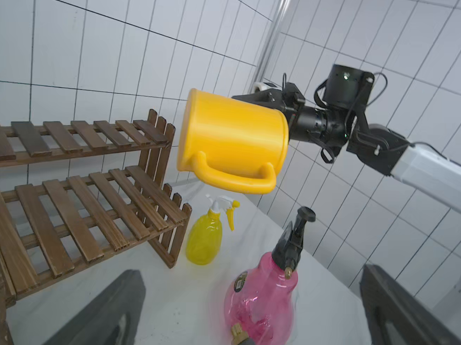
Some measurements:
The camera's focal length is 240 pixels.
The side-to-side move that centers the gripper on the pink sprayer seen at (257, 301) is 0.029 m right.
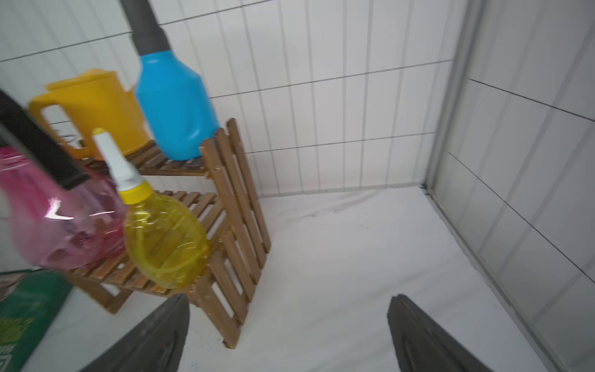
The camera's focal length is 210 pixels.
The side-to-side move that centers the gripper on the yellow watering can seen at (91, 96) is 0.306 m left.
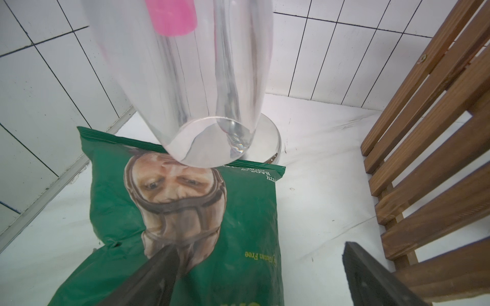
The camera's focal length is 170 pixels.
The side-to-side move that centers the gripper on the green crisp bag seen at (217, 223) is 0.027 m left.
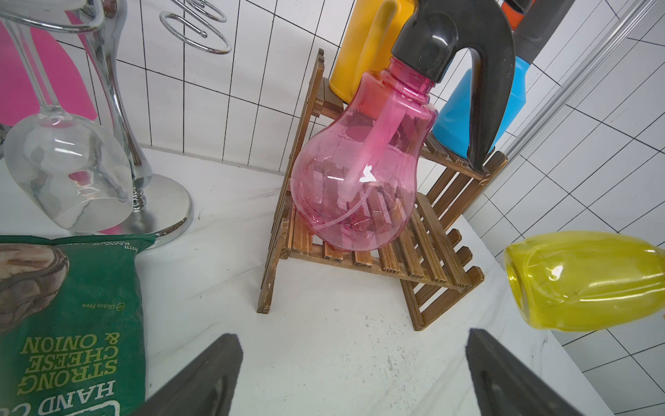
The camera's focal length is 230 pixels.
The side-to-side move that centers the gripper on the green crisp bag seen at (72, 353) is 0.247 m left.
